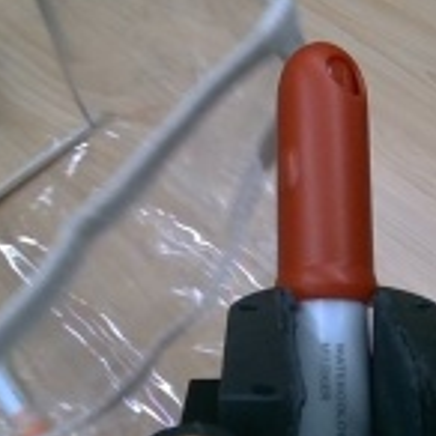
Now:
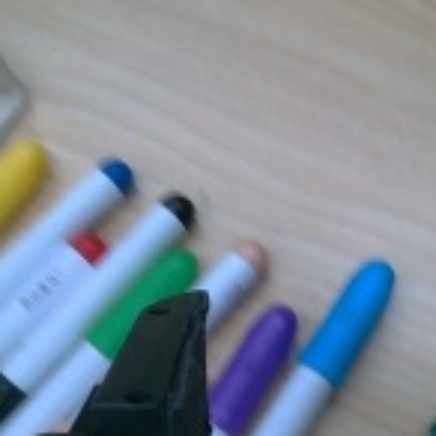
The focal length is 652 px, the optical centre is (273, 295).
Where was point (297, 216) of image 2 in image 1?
out of view
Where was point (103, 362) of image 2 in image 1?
out of view
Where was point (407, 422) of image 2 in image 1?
out of view
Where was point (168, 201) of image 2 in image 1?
out of view
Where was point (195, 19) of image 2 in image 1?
out of view
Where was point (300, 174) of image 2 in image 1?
out of view
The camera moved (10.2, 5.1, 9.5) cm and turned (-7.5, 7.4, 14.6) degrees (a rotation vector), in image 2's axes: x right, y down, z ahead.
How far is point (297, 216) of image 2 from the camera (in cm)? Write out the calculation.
In image 1: out of view, so can't triangulate
Depth by eye ~ 25.0 cm
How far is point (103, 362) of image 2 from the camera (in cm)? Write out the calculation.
In image 1: out of view, so can't triangulate
Depth by eye ~ 22.0 cm
